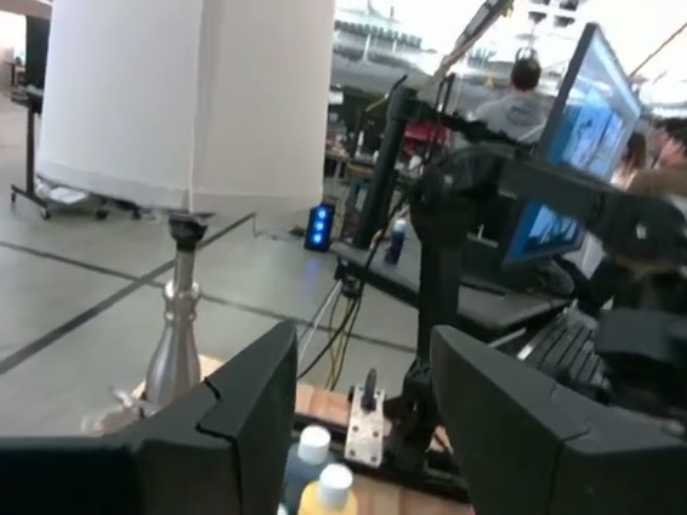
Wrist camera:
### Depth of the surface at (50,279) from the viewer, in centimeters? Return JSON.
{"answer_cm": 266.4}

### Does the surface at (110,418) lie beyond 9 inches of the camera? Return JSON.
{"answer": true}

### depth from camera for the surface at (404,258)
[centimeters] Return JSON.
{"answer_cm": 115.4}

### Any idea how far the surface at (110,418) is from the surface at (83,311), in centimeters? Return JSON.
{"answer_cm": 217.6}

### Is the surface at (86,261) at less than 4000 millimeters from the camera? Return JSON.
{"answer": true}

